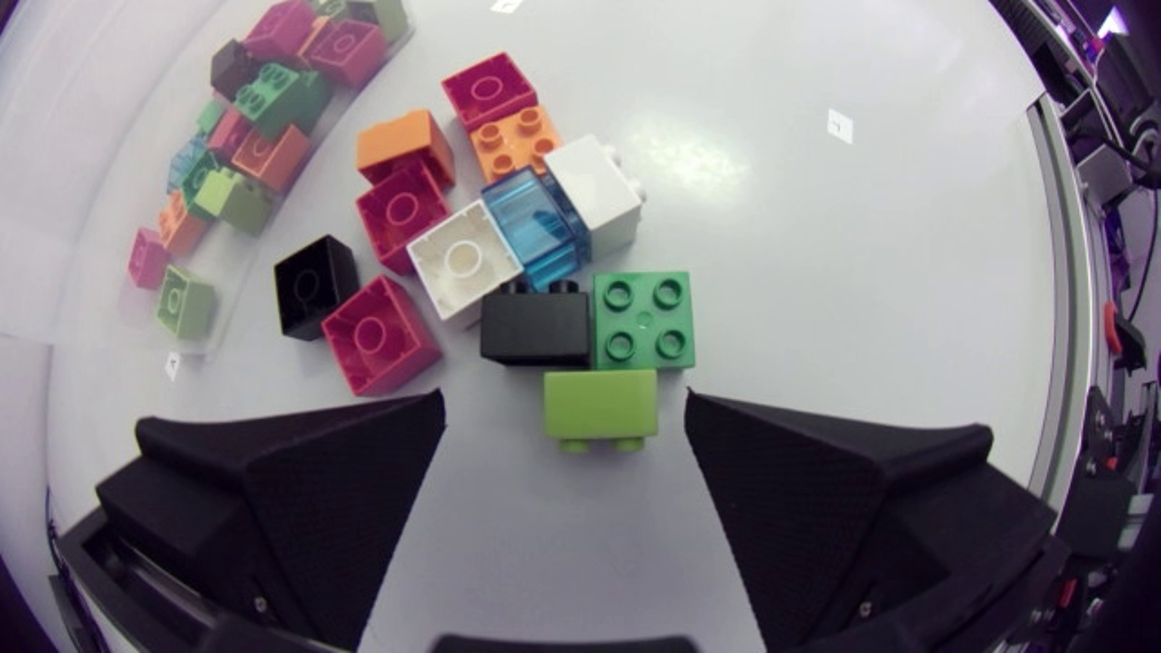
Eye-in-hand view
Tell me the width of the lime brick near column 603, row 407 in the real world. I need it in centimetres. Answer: 1.9 cm.
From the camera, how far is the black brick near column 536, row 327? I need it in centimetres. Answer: 11.8 cm.
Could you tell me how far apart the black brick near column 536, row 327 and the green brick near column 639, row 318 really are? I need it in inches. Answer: 1.3 in.
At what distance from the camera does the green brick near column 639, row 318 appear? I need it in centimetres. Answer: 12.7 cm.
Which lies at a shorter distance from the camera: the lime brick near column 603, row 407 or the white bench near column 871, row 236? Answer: The lime brick.
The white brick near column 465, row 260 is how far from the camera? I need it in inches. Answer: 5.3 in.
